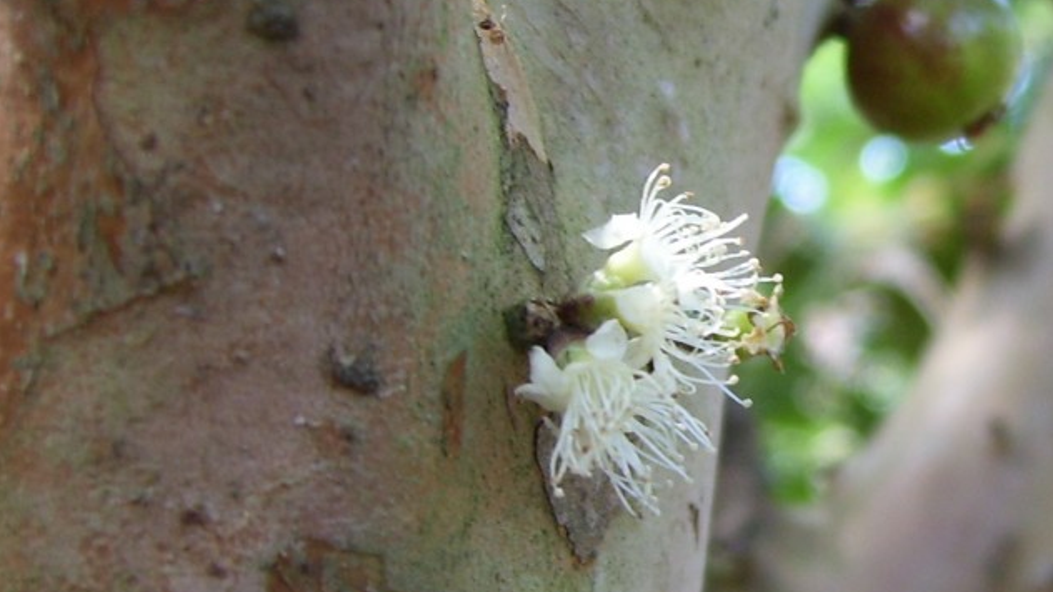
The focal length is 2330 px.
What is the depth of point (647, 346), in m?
0.194
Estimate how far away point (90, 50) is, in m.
0.171
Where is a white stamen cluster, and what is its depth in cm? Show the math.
Position in the image: (653, 344)
Opposite edges: (588, 477), (712, 214)
Span in pixels = sqrt((712 - 588)**2 + (477 - 214)**2) = 291 px
Physical span ~ 2.5 cm
Depth = focal length * physical span / span in pixels = 2330 * 2.5 / 291 = 20.0 cm
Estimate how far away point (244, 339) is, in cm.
17.6
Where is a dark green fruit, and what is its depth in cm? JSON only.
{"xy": [933, 55], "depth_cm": 25.4}
